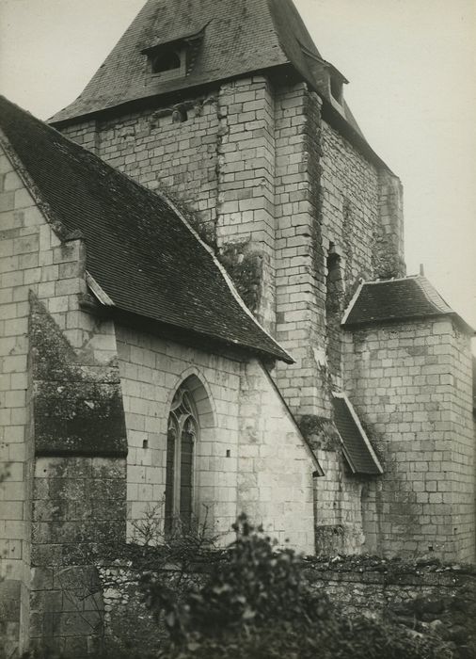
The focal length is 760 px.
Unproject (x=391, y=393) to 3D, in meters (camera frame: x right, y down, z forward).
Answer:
(3.22, 1.33, 15.88)

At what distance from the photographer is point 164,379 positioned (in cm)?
1080

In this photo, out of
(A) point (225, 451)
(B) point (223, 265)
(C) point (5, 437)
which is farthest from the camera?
(B) point (223, 265)

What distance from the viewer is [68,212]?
10758 millimetres

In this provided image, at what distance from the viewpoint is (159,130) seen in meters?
16.1

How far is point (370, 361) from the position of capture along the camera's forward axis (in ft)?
53.1

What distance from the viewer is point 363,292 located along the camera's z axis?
17.2 meters

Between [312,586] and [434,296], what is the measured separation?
378 inches

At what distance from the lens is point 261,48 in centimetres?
1548

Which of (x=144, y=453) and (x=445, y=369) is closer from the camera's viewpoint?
(x=144, y=453)

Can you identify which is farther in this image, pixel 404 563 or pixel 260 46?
pixel 260 46

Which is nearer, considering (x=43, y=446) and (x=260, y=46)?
(x=43, y=446)

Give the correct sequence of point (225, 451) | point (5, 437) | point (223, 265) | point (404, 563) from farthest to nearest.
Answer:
point (223, 265) → point (225, 451) → point (5, 437) → point (404, 563)

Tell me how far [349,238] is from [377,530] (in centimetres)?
633

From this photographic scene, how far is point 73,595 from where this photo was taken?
26.4ft

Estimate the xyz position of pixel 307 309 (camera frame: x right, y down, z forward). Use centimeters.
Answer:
(130, -38, 1420)

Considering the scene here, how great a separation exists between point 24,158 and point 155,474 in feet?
15.6

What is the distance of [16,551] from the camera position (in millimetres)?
9016

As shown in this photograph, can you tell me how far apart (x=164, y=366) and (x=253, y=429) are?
94.4 inches

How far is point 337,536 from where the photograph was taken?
1389 centimetres

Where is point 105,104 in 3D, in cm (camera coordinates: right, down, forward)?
(-289, -493, 1659)

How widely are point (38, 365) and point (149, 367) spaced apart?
1951 millimetres

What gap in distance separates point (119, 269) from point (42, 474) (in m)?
3.43
